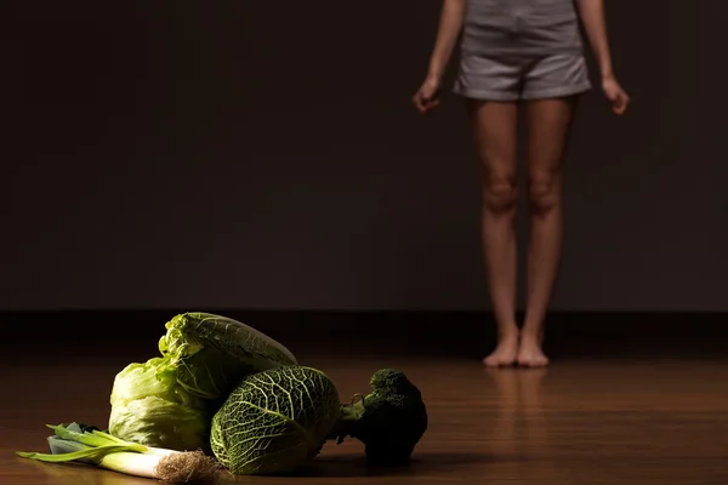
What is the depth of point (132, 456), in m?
3.170
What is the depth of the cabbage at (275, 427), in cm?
308.0
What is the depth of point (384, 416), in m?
3.304
